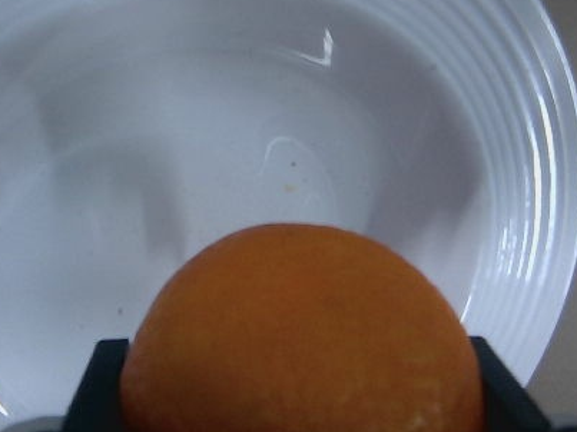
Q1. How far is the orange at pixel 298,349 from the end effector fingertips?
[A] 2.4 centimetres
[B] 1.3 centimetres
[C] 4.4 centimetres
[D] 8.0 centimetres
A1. C

